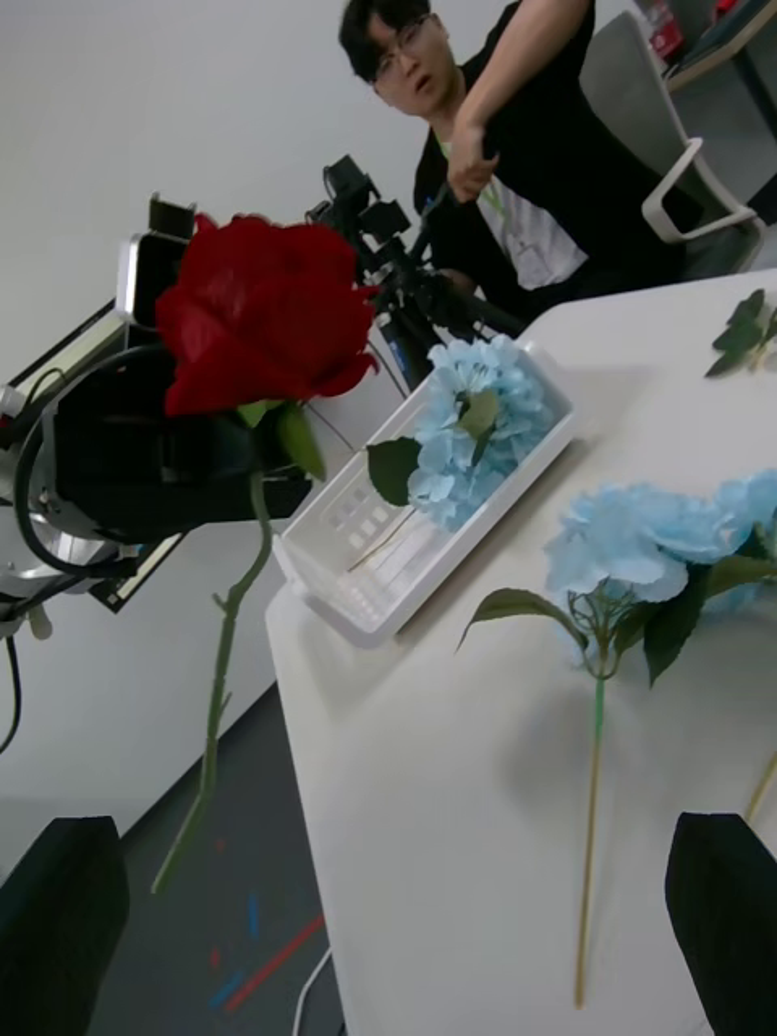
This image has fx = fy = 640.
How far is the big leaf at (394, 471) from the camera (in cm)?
77.2
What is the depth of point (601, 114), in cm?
141.9
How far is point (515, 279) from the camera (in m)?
1.634
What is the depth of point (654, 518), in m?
0.342
